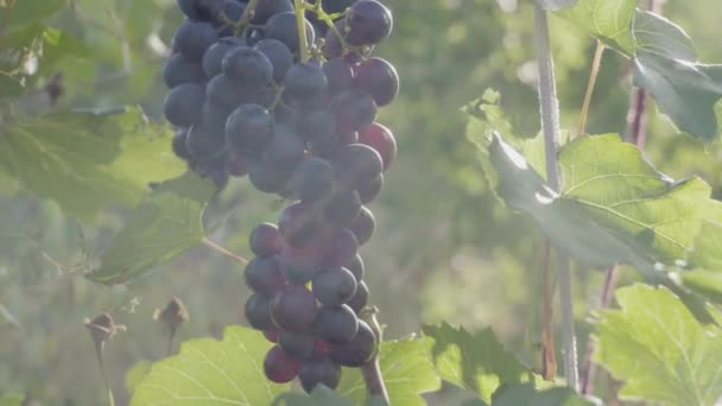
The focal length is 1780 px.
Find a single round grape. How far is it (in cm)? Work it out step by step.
Position in the image: (247, 67)
Opposite edges: (223, 58), (272, 75)
Size in the image = √((272 - 223)² + (75 - 58)²) = 52 px
Actual size ≈ 1.7 cm
Depth = focal length · actual size / size in the image = 1780 · 1.7 / 52 = 58.2 cm
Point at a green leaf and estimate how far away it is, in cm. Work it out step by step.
Position in the image: (157, 229)
Opposite edges: (97, 281), (209, 181)
Size in the image = √((209 - 97)² + (281 - 181)²) = 150 px
Actual size ≈ 5.5 cm
Depth = focal length · actual size / size in the image = 1780 · 5.5 / 150 = 65.3 cm
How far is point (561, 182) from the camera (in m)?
0.601
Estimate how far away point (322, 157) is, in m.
0.604
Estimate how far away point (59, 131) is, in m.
0.742
